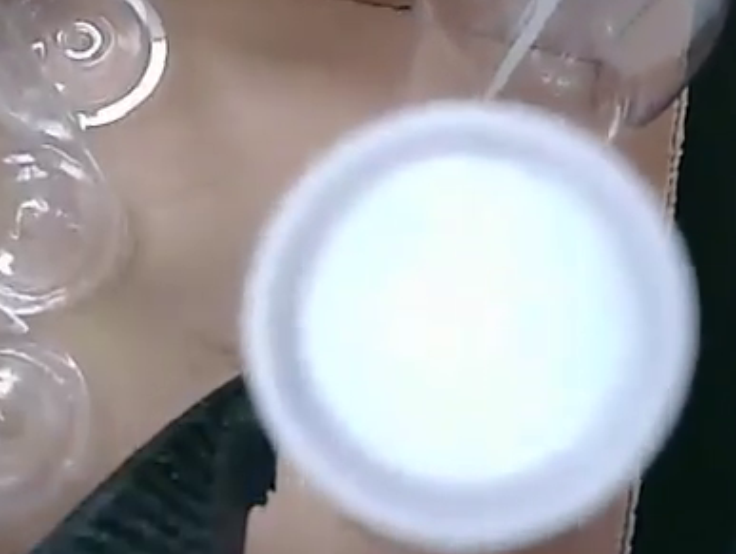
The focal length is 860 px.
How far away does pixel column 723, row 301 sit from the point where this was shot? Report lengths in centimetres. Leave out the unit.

18.7

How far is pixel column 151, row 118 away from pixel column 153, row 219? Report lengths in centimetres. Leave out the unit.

2.4

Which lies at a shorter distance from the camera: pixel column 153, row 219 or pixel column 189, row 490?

pixel column 189, row 490

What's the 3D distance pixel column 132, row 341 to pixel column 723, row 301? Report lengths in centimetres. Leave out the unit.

12.8

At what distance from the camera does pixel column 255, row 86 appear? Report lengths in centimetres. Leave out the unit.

19.9

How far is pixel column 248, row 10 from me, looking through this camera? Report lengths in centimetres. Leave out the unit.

20.3

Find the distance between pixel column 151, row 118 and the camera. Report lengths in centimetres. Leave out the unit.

19.6

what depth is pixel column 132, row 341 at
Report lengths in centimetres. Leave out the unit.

18.4

